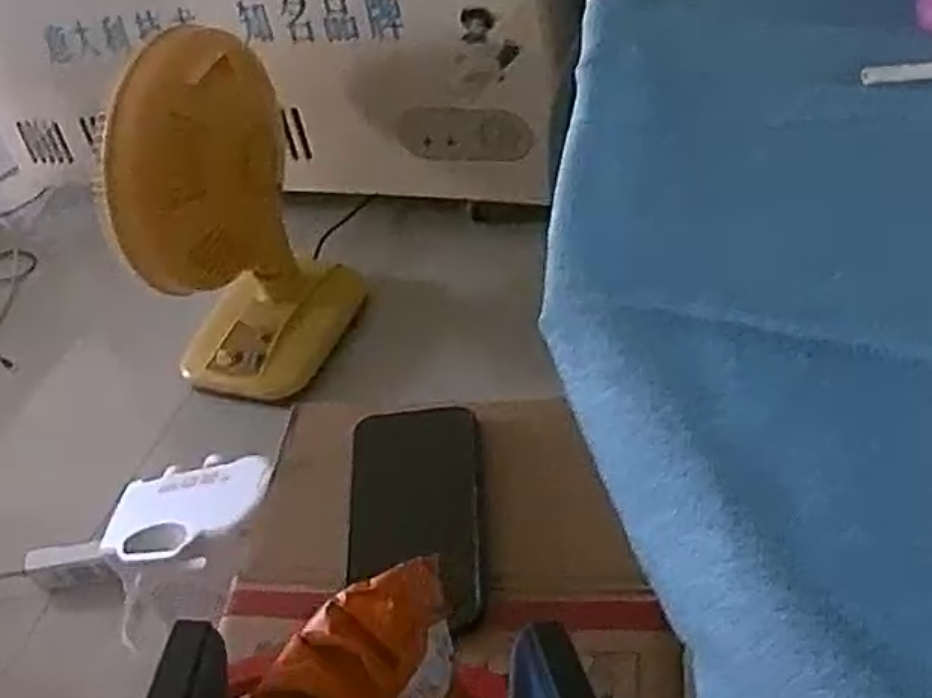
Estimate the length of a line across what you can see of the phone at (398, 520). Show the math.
Actual size: about 7.6 cm
Edge pixels: (347, 520), (486, 520)
Size in pixels = 486 - 347 = 139 px
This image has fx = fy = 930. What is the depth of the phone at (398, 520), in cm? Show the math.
Distance = focal length * actual size / size in pixels = 930 * 7.6 / 139 = 50.8 cm
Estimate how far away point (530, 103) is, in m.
1.16
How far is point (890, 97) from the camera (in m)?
0.38
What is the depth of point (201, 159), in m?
1.06
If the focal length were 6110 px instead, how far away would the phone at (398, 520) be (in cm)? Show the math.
Distance = focal length * actual size / size in pixels = 6110 * 7.6 / 139 = 334.1 cm
